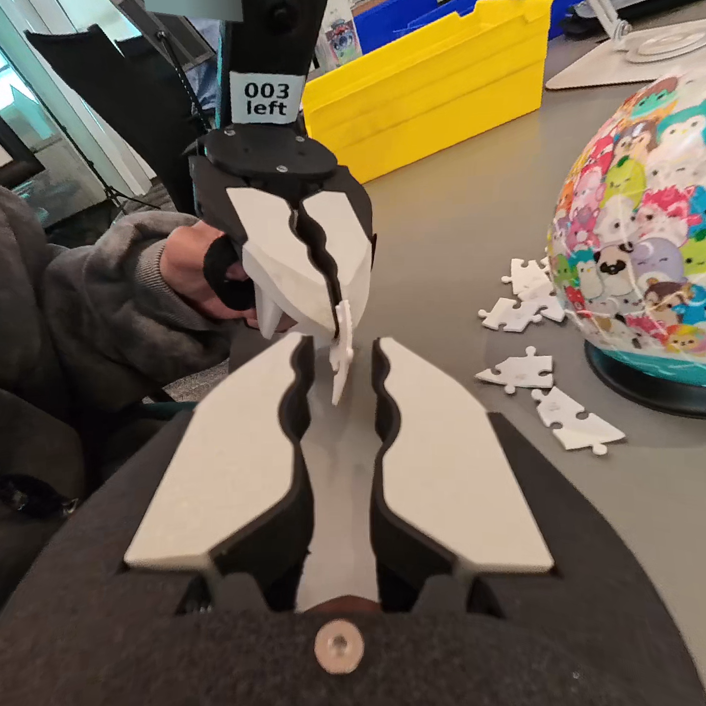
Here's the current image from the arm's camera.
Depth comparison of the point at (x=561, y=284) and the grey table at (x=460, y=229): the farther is the grey table at (x=460, y=229).
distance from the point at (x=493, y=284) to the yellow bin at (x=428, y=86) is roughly 0.302 m
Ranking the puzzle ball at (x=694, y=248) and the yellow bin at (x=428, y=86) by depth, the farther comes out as the yellow bin.
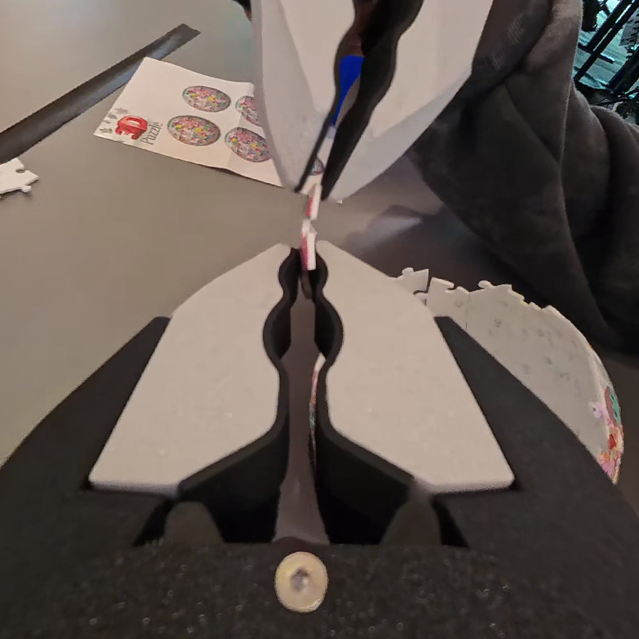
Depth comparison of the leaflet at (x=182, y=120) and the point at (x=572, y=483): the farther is the leaflet at (x=182, y=120).
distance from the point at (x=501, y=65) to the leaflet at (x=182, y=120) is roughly 0.267 m
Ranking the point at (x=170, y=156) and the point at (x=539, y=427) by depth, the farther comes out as the point at (x=170, y=156).
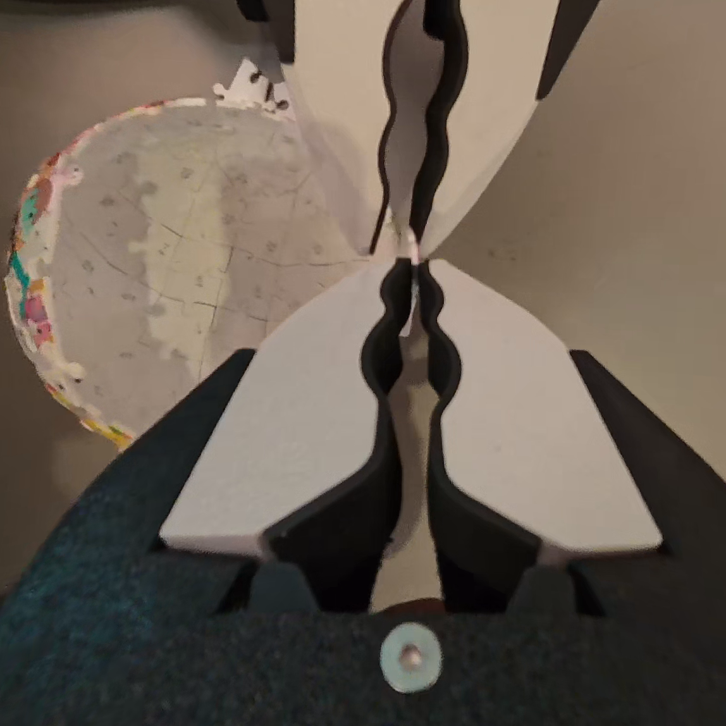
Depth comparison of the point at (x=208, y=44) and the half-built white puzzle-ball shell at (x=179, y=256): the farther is the point at (x=208, y=44).
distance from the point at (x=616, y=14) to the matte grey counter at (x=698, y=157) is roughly 0.085 m
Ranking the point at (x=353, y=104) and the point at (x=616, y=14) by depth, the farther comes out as the point at (x=616, y=14).
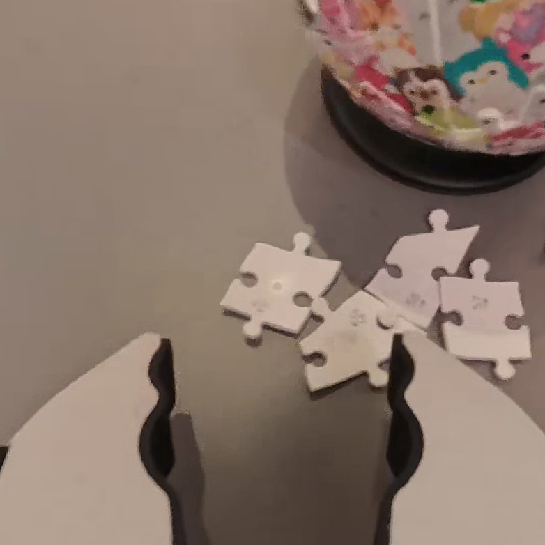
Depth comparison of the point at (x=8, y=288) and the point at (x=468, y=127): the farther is the point at (x=8, y=288).
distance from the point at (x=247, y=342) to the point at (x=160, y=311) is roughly 0.029 m
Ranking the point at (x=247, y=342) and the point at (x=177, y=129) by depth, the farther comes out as the point at (x=177, y=129).
